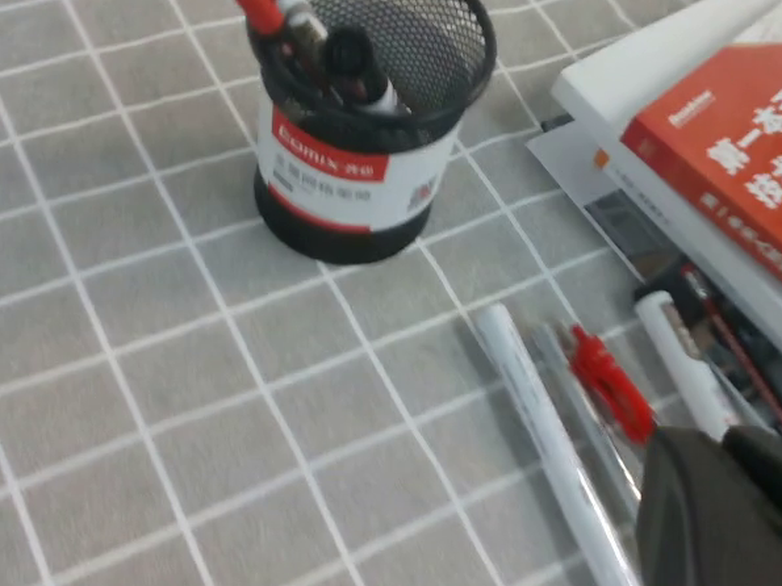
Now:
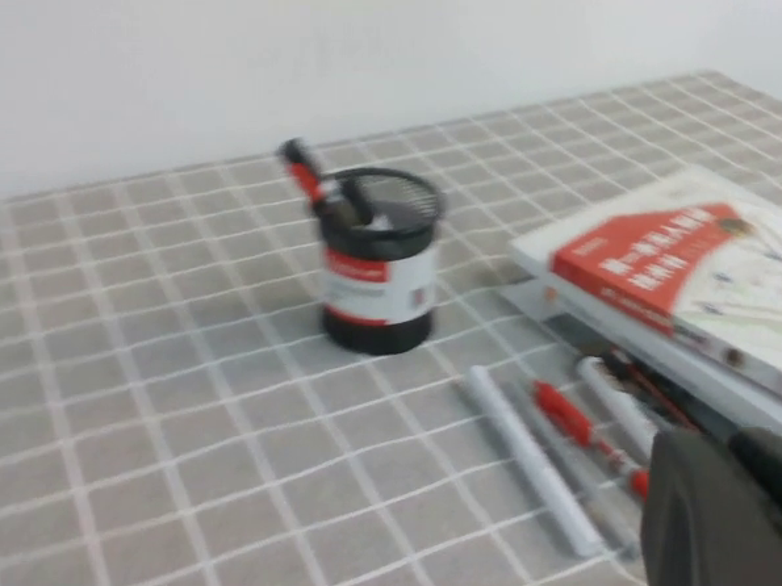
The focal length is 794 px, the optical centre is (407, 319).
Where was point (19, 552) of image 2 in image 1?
out of view
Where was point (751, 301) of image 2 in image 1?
out of view
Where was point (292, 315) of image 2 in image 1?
[209, 176]
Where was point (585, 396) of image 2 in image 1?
[639, 348]
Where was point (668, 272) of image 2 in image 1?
out of view
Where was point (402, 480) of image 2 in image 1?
[384, 511]
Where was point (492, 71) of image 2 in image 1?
out of view
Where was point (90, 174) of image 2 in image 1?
out of view
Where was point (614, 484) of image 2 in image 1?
hidden
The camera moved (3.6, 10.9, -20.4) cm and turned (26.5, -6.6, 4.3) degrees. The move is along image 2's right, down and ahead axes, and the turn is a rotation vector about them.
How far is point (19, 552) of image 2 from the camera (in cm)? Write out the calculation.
Match in image 1: out of view, so can't triangulate
Depth by eye: about 38.9 cm
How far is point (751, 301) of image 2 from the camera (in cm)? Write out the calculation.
Match in image 1: out of view, so can't triangulate
Depth by eye: about 49.6 cm
